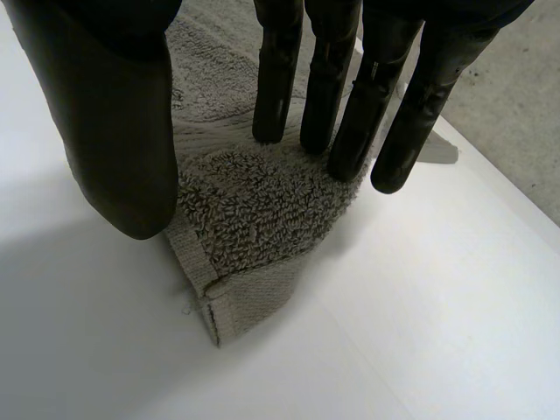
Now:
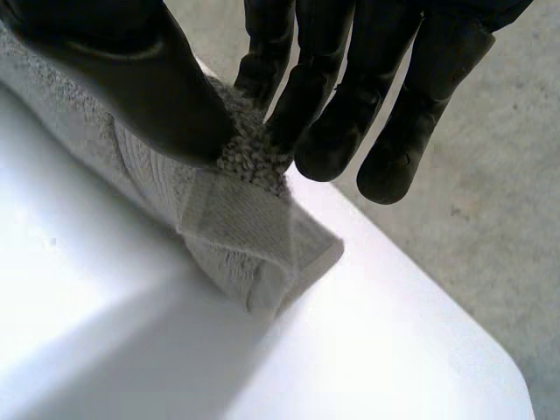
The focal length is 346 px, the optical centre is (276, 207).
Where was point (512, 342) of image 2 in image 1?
out of view
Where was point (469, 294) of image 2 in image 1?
out of view
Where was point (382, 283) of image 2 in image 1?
[519, 215]
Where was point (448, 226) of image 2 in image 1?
out of view
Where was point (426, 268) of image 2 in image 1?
[553, 215]
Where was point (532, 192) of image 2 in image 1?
out of view
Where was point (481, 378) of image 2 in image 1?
out of view
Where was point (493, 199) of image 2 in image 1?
out of view
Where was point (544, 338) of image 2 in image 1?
out of view
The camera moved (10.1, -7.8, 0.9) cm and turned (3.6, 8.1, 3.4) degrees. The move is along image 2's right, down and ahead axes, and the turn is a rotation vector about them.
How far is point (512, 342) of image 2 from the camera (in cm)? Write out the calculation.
Same point in image 1: out of view, so can't triangulate
Estimated depth ~ 53.8 cm
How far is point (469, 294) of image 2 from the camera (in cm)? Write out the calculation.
Same point in image 1: out of view, so can't triangulate
Estimated depth ~ 55.1 cm
